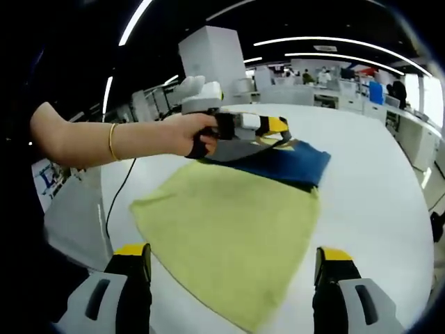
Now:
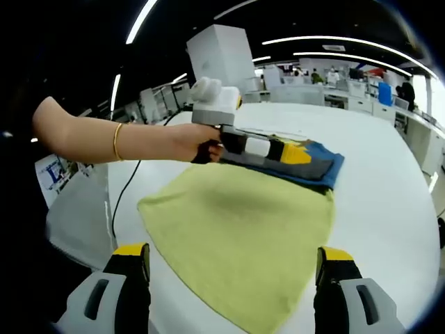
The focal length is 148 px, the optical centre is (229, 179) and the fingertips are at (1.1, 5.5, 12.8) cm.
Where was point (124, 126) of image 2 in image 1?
[118, 126]
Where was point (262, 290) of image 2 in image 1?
[249, 285]
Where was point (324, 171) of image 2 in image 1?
[310, 169]
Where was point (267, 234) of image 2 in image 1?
[254, 232]
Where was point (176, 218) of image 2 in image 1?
[167, 218]
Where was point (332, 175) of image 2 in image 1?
[318, 172]
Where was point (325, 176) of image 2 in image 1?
[310, 174]
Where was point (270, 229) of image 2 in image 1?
[257, 226]
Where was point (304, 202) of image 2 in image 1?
[290, 199]
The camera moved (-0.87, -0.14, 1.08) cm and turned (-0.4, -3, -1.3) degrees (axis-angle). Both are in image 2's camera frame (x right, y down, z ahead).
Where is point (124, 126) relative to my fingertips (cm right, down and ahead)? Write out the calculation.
In image 1: (118, 126)
Lens distortion: too large to triangulate
Depth by eye ≈ 17.0 cm
Right of the camera ≈ -16.0 cm
Down from the camera ≈ -7.9 cm
From the fingertips = (right, down, depth) - fingertips = (-16.0, -7.9, 17.0) - (1.1, 5.5, 12.8) = (-17.1, -13.4, 4.2) cm
Would the fingertips close on that exact spot? no
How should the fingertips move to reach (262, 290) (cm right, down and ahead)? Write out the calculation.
In image 1: (249, 285)
Lens distortion: too large to triangulate
Depth by eye ≈ 12.9 cm
Right of the camera ≈ 3.7 cm
Down from the camera ≈ 12.6 cm
From the fingertips = (right, down, depth) - fingertips = (3.7, 12.6, 12.9) - (1.1, 5.5, 12.8) = (2.6, 7.1, 0.1) cm
Would the fingertips close on that exact spot? no
